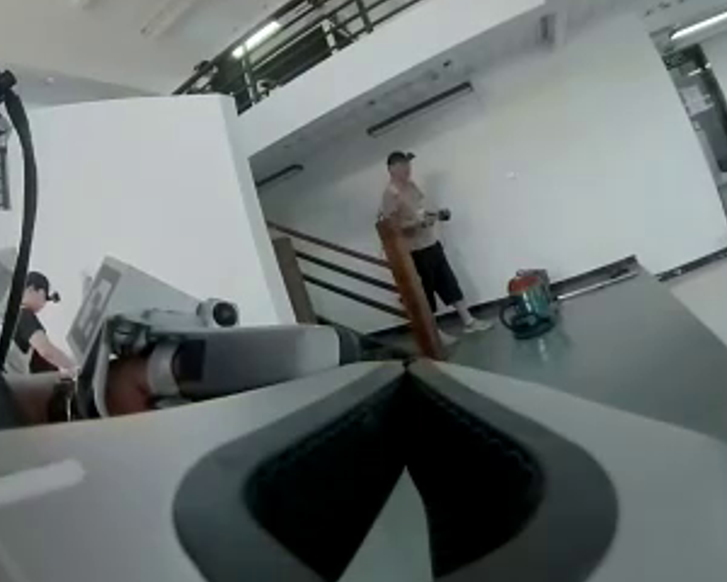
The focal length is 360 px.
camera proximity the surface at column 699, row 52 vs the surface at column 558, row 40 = surface at column 558, row 40
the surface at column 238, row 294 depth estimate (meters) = 1.69
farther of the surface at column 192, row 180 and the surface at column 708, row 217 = surface at column 708, row 217
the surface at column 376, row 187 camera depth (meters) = 3.84
